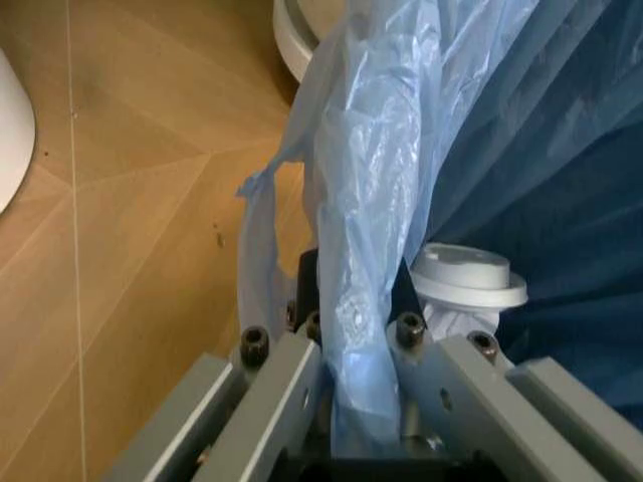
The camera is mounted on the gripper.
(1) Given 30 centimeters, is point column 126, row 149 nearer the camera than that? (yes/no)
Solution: No.
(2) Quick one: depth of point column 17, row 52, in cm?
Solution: 56.2 centimeters.
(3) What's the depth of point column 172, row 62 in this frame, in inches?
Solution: 23.9 inches.
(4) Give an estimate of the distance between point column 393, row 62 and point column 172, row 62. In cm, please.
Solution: 62.7 centimeters.
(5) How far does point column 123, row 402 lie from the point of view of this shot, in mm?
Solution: 396 millimeters.
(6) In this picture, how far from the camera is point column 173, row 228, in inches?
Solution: 19.2 inches.
